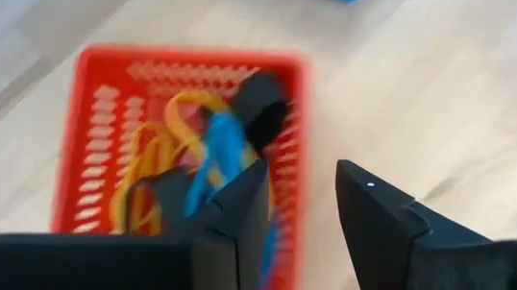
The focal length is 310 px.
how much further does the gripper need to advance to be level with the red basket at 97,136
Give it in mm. 53
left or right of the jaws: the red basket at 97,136 left
